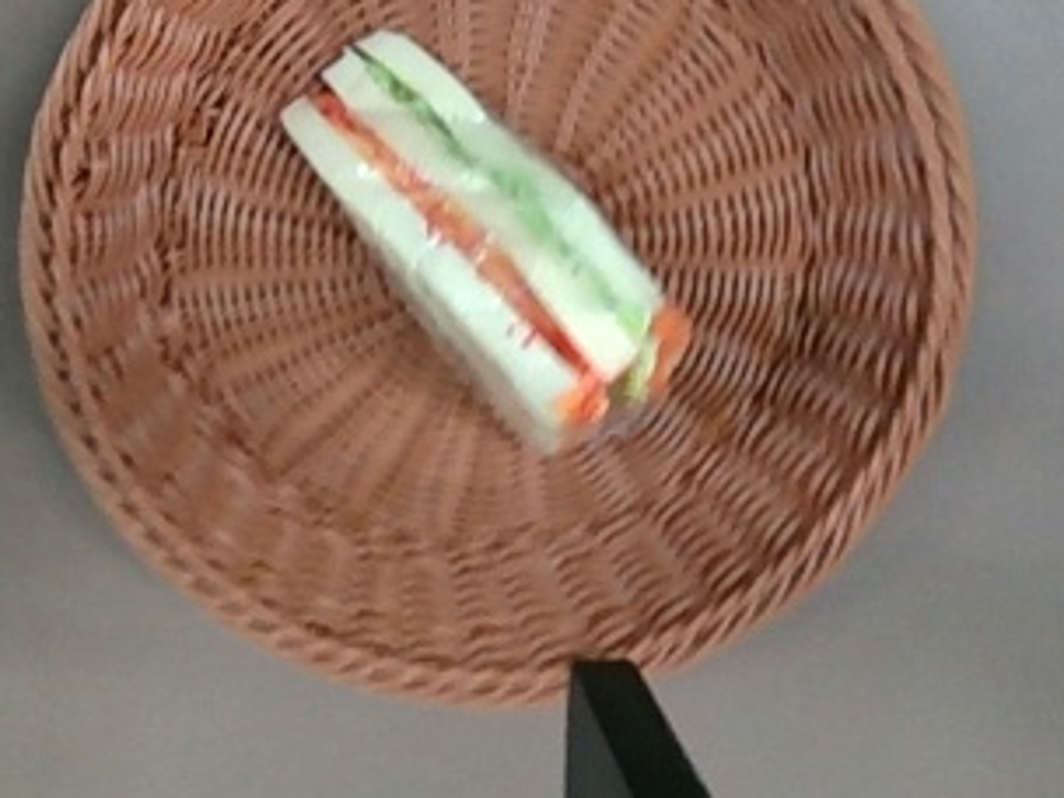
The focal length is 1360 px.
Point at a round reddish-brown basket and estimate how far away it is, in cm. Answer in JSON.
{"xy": [194, 390], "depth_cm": 47.0}
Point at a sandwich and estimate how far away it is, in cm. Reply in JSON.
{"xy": [484, 239], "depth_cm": 37.3}
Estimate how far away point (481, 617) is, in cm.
46.2
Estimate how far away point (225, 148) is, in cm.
45.2
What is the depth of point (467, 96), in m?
0.408
